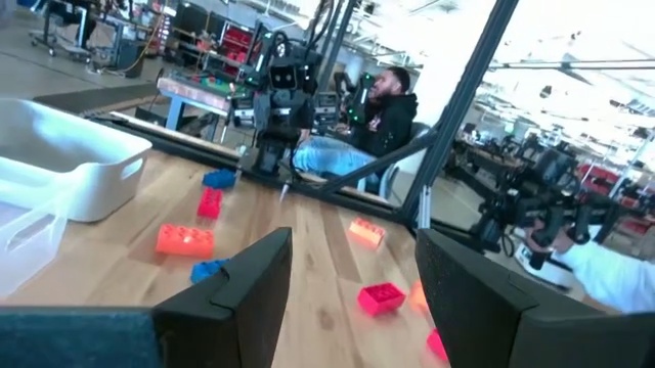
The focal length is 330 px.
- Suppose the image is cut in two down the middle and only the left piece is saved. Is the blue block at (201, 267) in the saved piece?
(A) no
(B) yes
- (B) yes
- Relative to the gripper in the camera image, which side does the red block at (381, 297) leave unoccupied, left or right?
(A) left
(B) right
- (A) left
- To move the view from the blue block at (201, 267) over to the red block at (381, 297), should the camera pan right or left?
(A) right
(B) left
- (A) right
